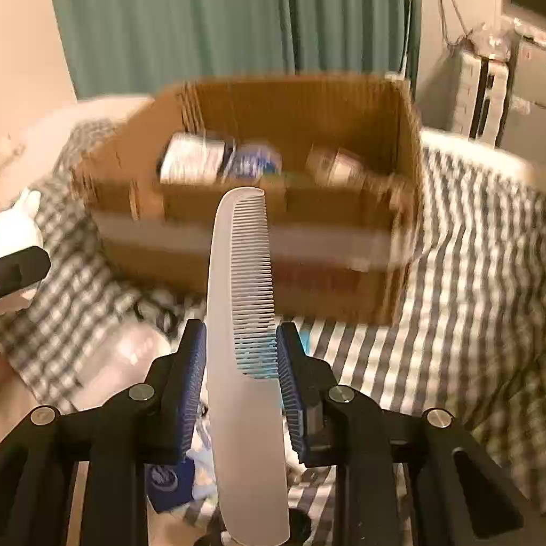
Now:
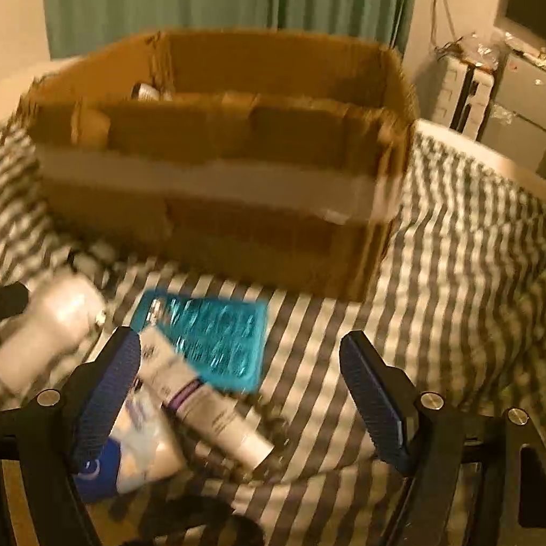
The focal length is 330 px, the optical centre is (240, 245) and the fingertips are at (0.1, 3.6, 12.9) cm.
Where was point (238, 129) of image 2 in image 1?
[275, 204]
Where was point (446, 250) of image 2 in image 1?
[465, 269]
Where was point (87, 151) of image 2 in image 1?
[144, 220]
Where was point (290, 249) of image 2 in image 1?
[326, 289]
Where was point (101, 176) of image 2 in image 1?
[160, 241]
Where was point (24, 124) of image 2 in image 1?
[81, 194]
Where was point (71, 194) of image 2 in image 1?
[130, 251]
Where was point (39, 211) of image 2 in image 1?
[97, 263]
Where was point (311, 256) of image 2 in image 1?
[343, 294]
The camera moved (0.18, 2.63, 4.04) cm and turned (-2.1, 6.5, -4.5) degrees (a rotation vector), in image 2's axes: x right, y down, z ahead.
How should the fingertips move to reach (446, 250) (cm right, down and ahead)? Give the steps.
In image 1: (465, 269)
Lens distortion: too large to triangulate
Depth by eye ≈ 27.1 cm
Right of the camera ≈ 19.7 cm
Down from the camera ≈ 0.4 cm
Offset = (right, down, depth) - fingertips = (19.7, 0.4, 27.1) - (0.1, 3.6, 12.9) = (19.6, -3.2, 14.2) cm
Between the fingers? no
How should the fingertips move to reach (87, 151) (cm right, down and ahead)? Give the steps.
In image 1: (144, 220)
Lens distortion: too large to triangulate
Depth by eye ≈ 19.2 cm
Right of the camera ≈ -10.0 cm
Down from the camera ≈ -6.1 cm
Offset = (right, down, depth) - fingertips = (-10.0, -6.1, 19.2) - (0.1, 3.6, 12.9) = (-10.1, -9.7, 6.3) cm
Between the fingers? no
